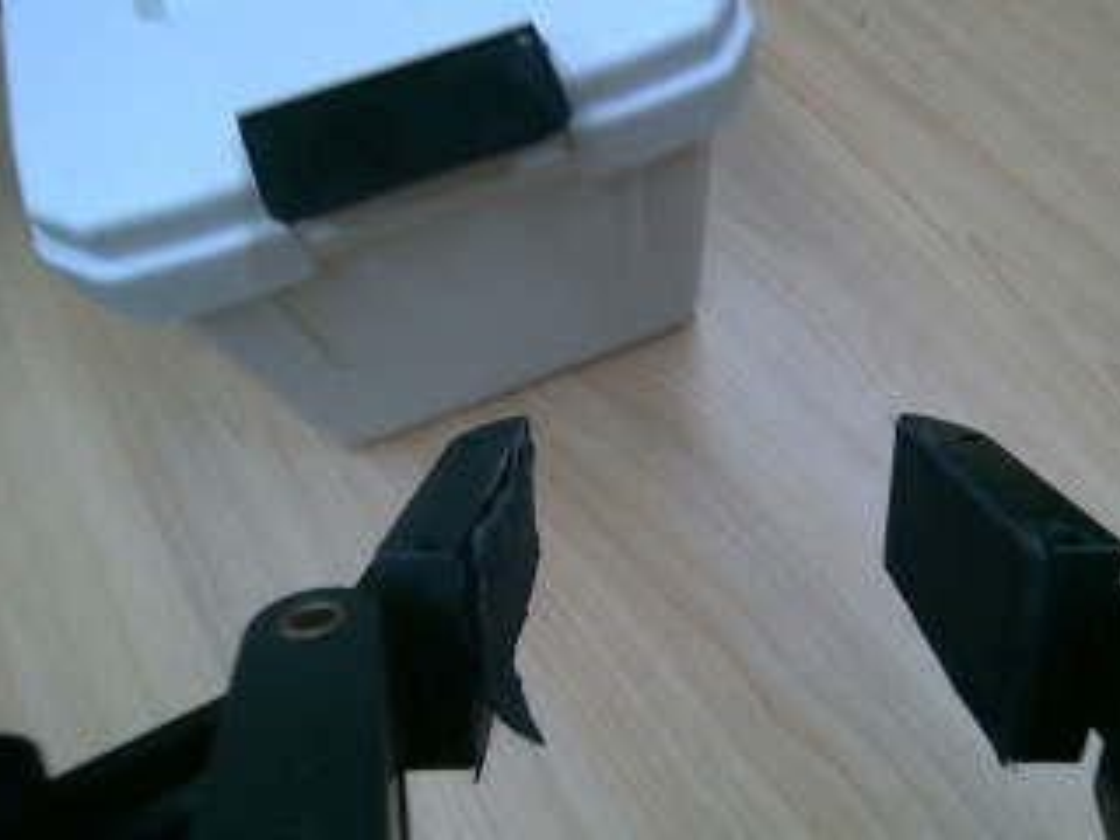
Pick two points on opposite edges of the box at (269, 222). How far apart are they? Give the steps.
True size ~ 17.6 cm
Endpoints: (29, 222), (705, 222)
Size in the image = 705 - 29 = 676 px
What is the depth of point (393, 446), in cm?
29.4
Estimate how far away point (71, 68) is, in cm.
18.6
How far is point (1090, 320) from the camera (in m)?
0.302
